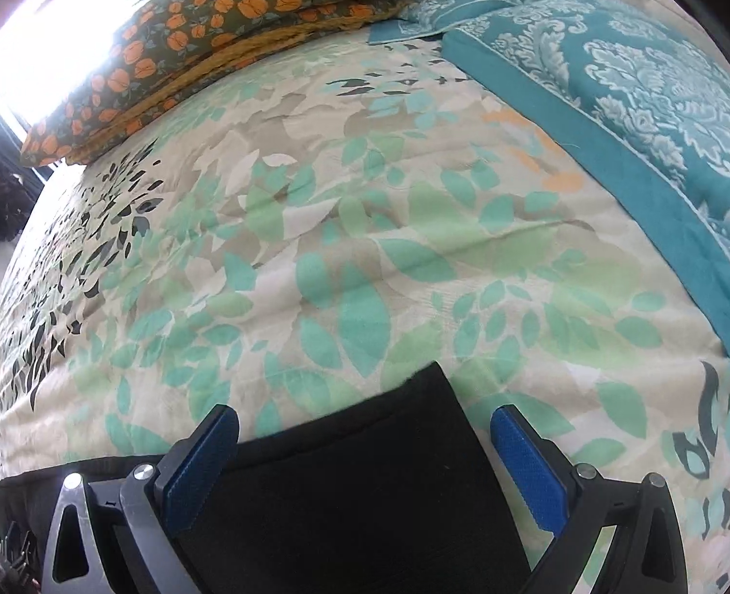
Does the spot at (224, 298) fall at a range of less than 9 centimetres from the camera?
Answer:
Nope.
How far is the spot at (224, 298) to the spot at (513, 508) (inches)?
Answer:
7.2
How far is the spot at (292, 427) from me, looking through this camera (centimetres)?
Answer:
12.1
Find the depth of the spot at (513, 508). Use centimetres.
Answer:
8.6
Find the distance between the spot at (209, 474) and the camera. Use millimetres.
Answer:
76
